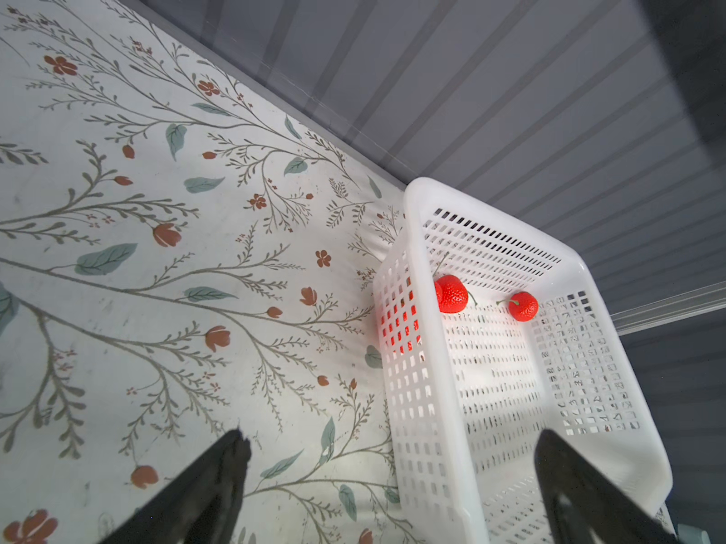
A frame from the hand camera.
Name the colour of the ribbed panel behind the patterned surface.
Grey

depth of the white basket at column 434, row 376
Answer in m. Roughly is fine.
Somewhere near 0.17 meters.

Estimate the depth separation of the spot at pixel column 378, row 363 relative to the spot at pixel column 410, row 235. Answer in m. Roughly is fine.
Looks like 0.07 meters.

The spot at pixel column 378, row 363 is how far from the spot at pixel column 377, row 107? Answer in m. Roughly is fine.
It comes to 0.27 meters.

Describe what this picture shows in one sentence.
A white plastic basket holding red, strawberry-like items stands on a floral-patterned surface beside a grey ribbed panel, with dark gripper fingers blurred in the foreground.

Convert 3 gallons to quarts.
12 quarts

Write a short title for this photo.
Red fruit in a basket

